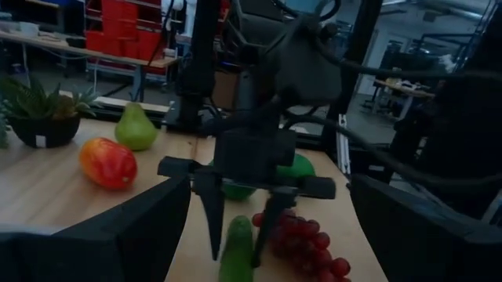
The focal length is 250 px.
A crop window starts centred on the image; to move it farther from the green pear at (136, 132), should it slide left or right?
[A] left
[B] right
[B]
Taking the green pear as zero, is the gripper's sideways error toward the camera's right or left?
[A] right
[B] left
[A]
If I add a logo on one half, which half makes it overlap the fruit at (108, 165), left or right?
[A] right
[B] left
[B]
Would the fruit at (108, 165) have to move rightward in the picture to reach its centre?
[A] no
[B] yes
[B]
